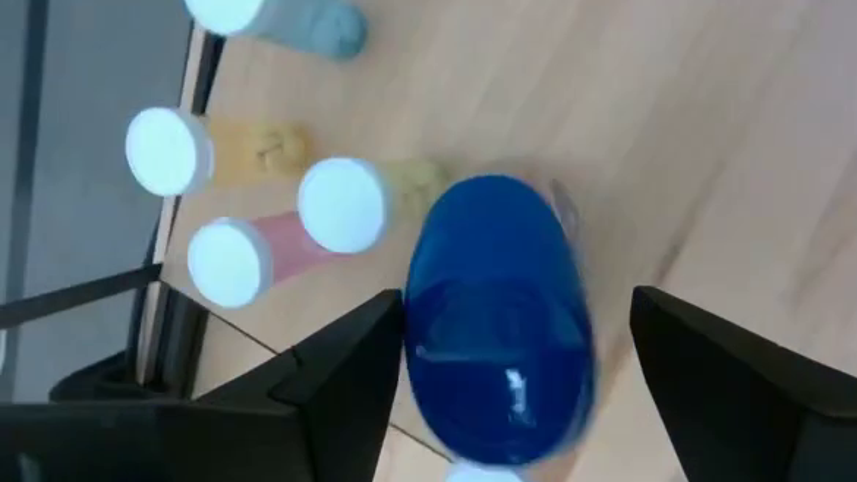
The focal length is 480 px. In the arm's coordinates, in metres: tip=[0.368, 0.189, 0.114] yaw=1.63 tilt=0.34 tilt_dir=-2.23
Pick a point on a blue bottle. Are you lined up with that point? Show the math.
Blue bottle: at (500, 347)
Going straight down, the gripper lands at: (517, 310)
Gap right in the picture: about 0.001 m
Gap up in the picture: about -0.001 m
Picture right, in the arm's axes = (cos(yaw), sin(yaw)) = (cos(1.63), sin(1.63)) = (-0.059, 0.998)
Picture up, in the arm's axes = (-sin(yaw), cos(yaw)) = (-0.998, -0.059)
Move = gap right * picture right + gap up * picture up = 0.001 * (-0.059, 0.998) + (-0.001) * (-0.998, -0.059) = (0.001, 0.001) m
New position = tip + move = (0.368, 0.189) + (0.001, 0.001) = (0.369, 0.190) m
Length of the move = sqrt(0.001^2 + 0.001^2) = 0.001 m
Lined up (within 0.02 m)? 0.001 < 0.02, so yes
